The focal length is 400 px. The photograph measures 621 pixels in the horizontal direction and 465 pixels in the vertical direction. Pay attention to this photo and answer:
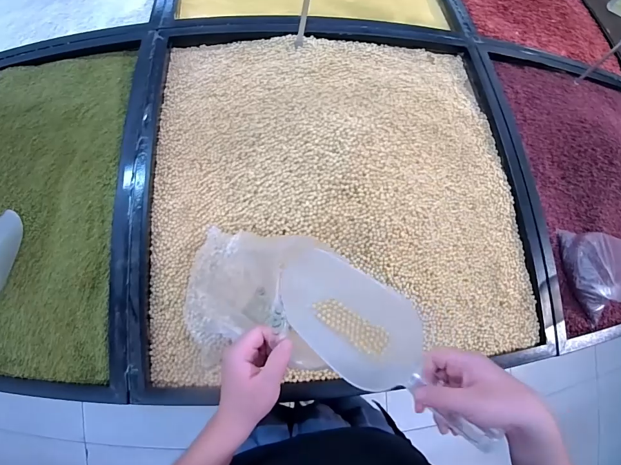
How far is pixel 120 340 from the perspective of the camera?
572 mm

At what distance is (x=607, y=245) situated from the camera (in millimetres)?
688

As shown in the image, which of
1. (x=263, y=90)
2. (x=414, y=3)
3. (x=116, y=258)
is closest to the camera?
(x=116, y=258)

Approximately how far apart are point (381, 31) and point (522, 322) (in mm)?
727

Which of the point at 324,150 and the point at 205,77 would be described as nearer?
the point at 324,150

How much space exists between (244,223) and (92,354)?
353 millimetres

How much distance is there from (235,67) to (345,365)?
653mm

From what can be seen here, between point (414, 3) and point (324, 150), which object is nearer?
point (324, 150)

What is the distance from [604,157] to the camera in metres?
0.778

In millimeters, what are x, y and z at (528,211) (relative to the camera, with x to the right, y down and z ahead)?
(462, -46, 752)

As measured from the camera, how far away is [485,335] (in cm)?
66.9

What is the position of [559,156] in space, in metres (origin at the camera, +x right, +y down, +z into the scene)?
(0.614, -0.189, 0.827)

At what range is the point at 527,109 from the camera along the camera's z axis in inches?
33.72

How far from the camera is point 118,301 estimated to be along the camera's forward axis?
59.4 cm

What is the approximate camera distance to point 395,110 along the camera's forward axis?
0.747 metres

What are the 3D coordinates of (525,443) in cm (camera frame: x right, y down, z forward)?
(22.7, 21.8, 32.6)

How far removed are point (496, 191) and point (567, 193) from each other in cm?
22.6

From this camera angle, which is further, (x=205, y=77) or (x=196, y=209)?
(x=205, y=77)

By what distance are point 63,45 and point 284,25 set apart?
1.762 feet

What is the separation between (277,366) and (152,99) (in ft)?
1.922

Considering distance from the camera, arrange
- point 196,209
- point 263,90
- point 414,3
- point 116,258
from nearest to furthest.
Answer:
1. point 116,258
2. point 196,209
3. point 263,90
4. point 414,3

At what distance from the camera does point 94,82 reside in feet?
2.437

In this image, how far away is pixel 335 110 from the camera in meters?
0.699
